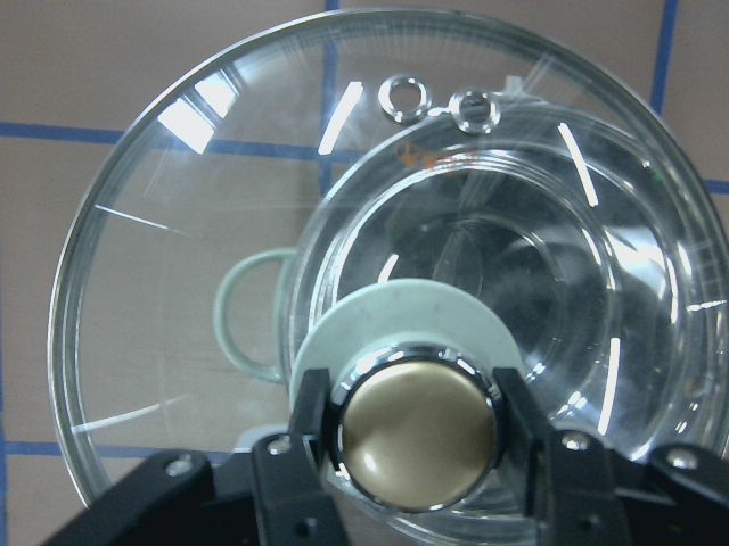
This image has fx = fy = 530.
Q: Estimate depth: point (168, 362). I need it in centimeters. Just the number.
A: 40.5
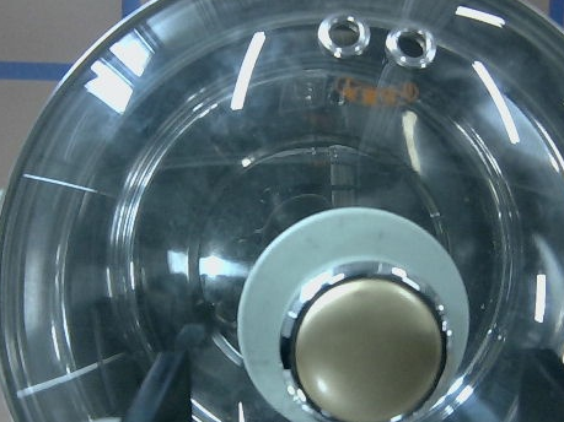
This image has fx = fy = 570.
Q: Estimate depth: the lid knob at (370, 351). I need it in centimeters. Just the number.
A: 12.3
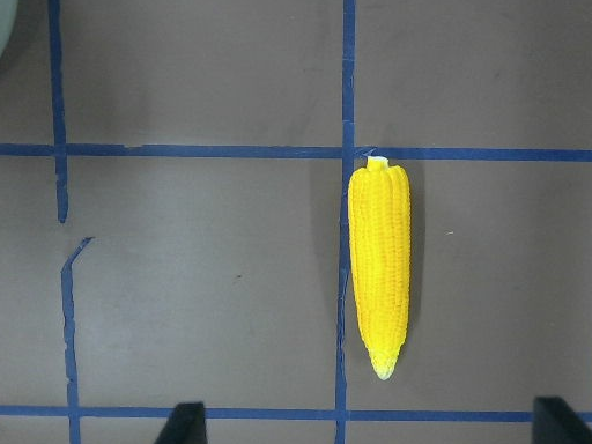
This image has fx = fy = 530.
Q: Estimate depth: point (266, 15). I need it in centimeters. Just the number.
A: 43.8
